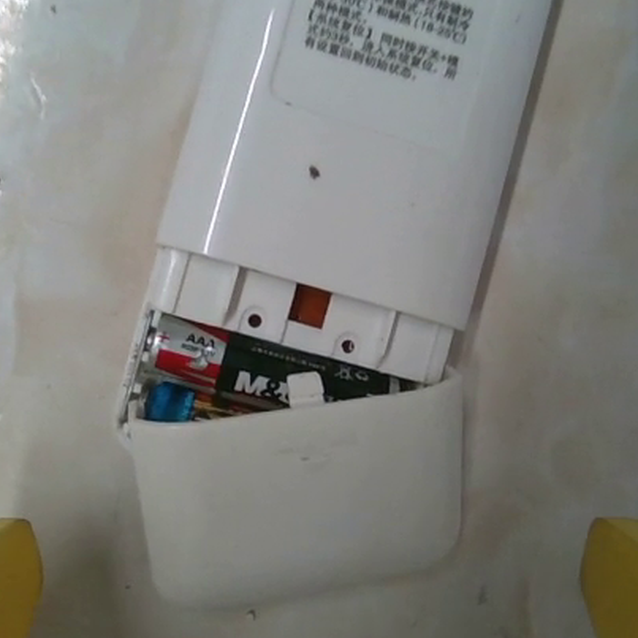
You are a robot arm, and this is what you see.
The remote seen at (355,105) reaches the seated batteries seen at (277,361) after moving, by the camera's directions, 1.3 cm left, 4.1 cm down and 0.4 cm forward.
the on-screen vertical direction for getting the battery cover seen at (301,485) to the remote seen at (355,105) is up
